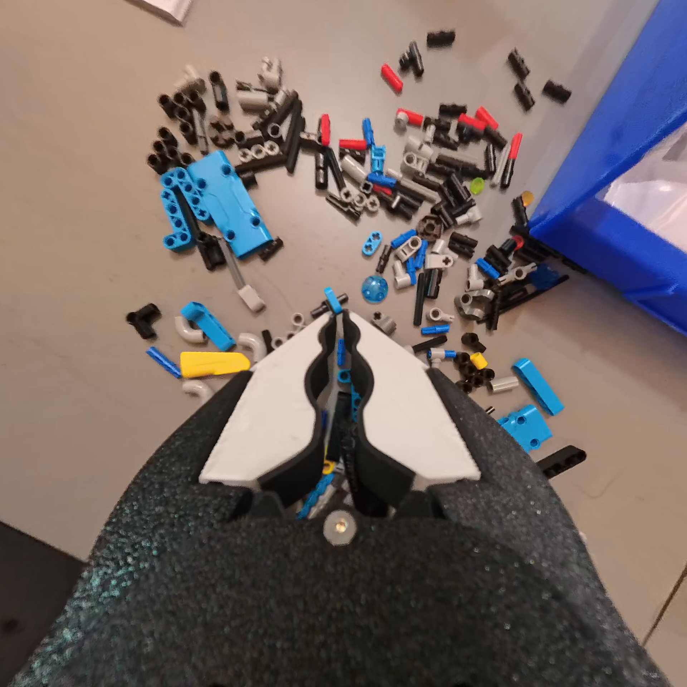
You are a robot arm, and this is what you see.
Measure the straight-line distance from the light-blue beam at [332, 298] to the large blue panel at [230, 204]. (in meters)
0.08 m

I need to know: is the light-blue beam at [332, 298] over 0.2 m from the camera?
no

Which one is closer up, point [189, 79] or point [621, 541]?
point [189, 79]

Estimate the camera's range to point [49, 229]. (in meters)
0.17 m

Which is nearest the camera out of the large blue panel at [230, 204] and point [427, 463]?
point [427, 463]

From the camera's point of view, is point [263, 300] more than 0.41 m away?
no

